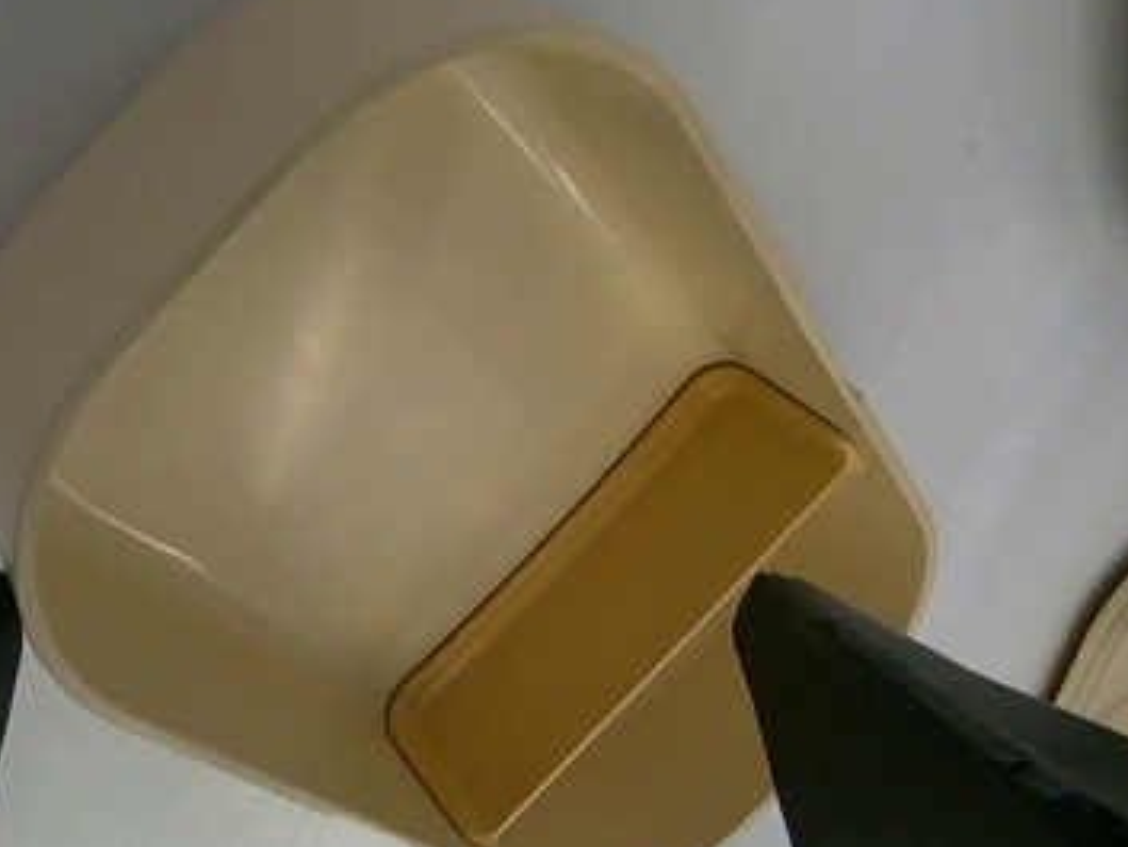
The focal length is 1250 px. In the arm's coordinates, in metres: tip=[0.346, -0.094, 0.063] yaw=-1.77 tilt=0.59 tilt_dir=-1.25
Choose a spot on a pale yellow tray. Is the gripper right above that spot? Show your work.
Pale yellow tray: at (372, 286)
Spot straight below the gripper: (214, 402)
Offset right in the picture: about 0.026 m
Offset up in the picture: about 0.013 m
Picture right, in the arm's axes = (cos(yaw), sin(yaw)) = (cos(-1.77), sin(-1.77)) = (-0.198, -0.980)
Picture up, in the arm's axes = (-sin(yaw), cos(yaw)) = (0.980, -0.198)
Move = offset right * picture right + offset up * picture up = 0.026 * (-0.198, -0.980) + 0.013 * (0.980, -0.198) = (0.008, -0.028) m
New position = tip + move = (0.346, -0.094) + (0.008, -0.028) = (0.354, -0.122) m
Length of the move = sqrt(0.008^2 + (-0.028)^2) = 0.029 m
Lined up (within 0.02 m)? 0.029 >= 0.02, so no
